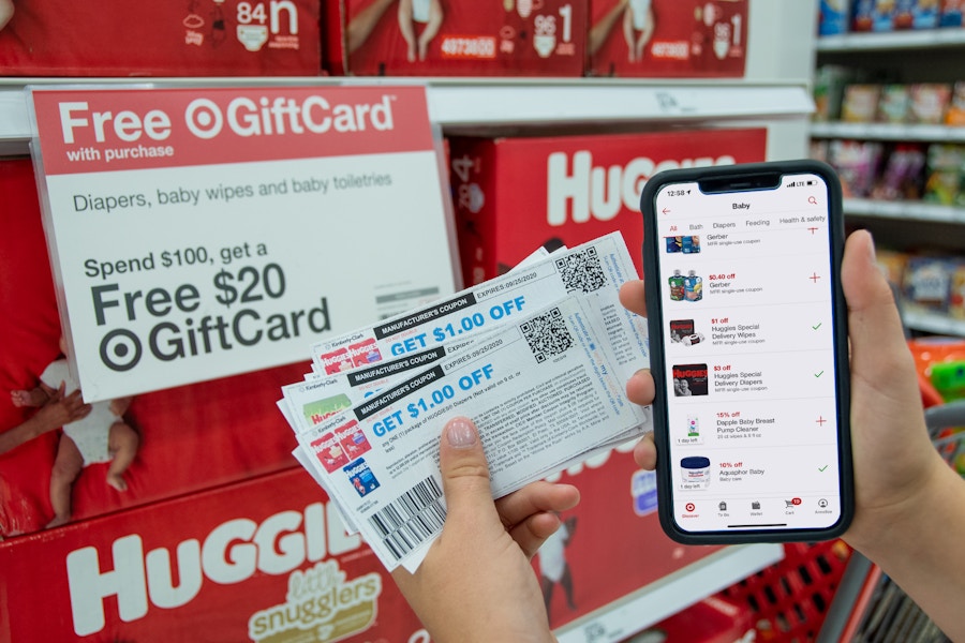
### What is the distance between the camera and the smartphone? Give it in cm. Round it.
48 centimetres

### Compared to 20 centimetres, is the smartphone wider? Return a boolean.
false

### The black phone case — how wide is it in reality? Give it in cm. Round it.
8 centimetres

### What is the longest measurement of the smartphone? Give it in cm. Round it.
16 centimetres

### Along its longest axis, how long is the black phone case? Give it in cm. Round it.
16 centimetres

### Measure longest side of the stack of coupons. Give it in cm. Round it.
14 centimetres

